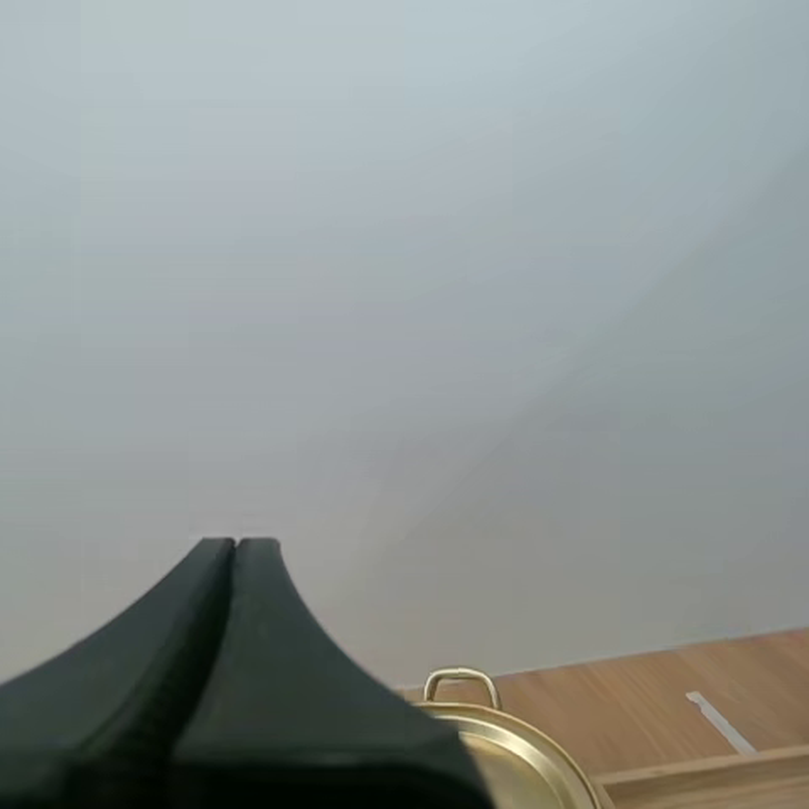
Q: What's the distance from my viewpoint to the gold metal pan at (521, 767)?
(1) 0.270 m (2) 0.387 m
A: (2)
